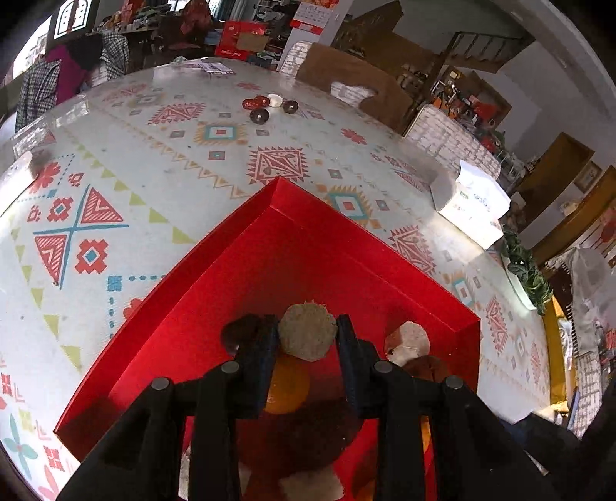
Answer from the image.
The red tray at x=246, y=239 is less than 31 cm from camera, true? (Y/N)
=> Y
The spot at x=215, y=194 is less than 10 cm from camera, true? (Y/N)
=> N
The fuzzy brown kiwi at x=307, y=330 is less than 4.8 cm from camera, true? (Y/N)
=> N
The spot at x=255, y=428 is less than 6.3 cm from camera, true? (Y/N)
=> N
The patterned tablecloth at x=116, y=162 is less than 7.9 cm from camera, true? (Y/N)
=> N
